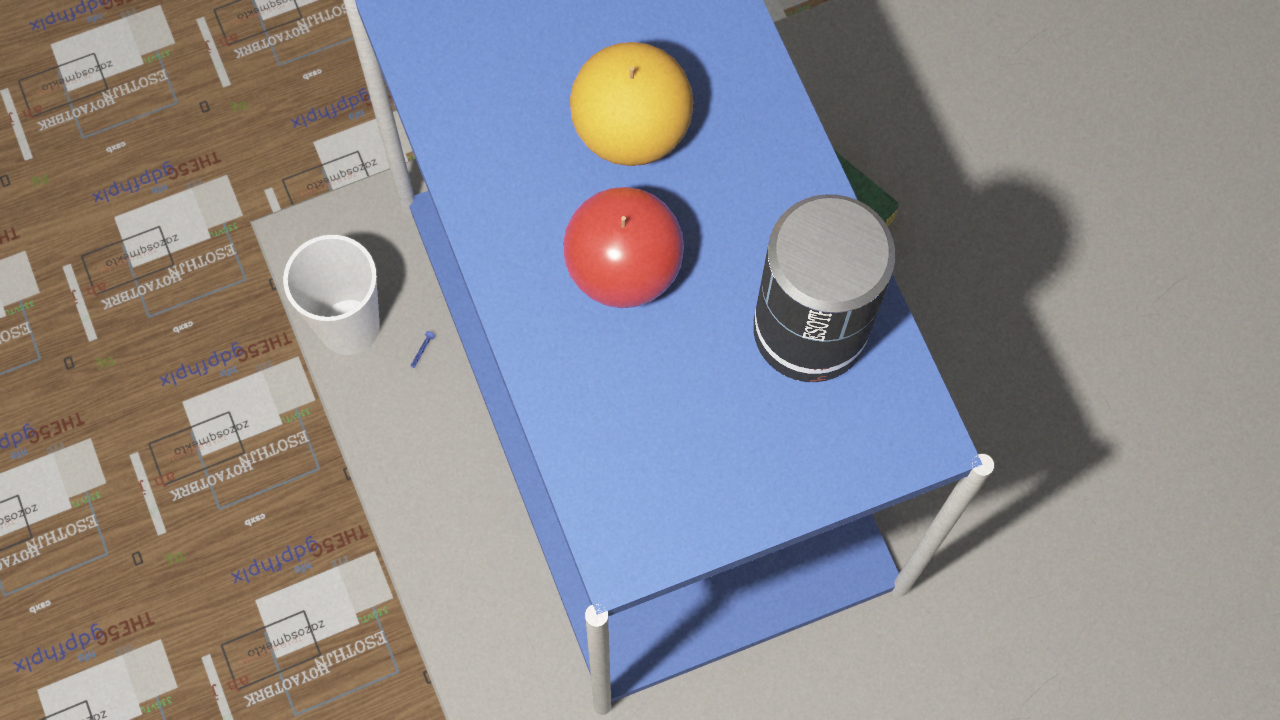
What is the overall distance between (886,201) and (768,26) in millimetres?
320

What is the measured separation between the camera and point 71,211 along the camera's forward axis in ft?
7.576

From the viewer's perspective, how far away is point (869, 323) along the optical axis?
996 millimetres

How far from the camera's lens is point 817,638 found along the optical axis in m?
1.343

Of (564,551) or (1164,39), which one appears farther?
(1164,39)

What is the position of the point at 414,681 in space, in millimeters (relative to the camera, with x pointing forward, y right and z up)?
(2122, -258, -368)

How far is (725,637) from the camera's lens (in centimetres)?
132.6

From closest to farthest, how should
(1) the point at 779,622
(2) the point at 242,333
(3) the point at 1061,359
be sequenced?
(1) the point at 779,622
(3) the point at 1061,359
(2) the point at 242,333

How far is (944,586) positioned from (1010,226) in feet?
0.965

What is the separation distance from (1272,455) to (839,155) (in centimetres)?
39.7

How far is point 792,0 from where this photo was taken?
241.7 centimetres

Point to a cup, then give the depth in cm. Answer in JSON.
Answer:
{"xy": [335, 290], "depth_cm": 140.3}

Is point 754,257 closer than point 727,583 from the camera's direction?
Yes

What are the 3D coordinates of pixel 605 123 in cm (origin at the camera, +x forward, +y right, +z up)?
(105.2, -2.0, 13.4)

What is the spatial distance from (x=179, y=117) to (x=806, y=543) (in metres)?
1.304

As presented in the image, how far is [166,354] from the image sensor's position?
2.248 metres

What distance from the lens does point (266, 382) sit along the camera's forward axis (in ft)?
7.342

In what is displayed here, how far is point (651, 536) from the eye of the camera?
40.55 inches
